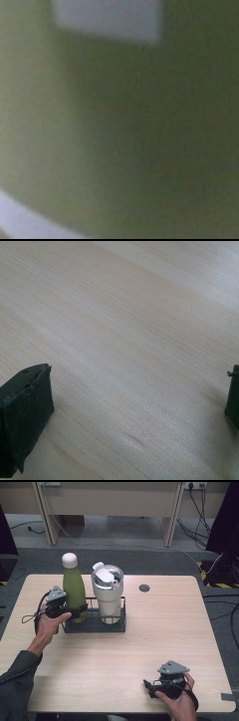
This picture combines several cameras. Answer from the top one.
Compute the depth of the spot at pixel (199,227) in camera coordinates. No need to be exact. 4 cm.
what depth is the spot at pixel (17,208) at
No need to be exact. 5 cm.
Need depth of the spot at pixel (130,180) from the camera. No need to be exact. 4 cm.
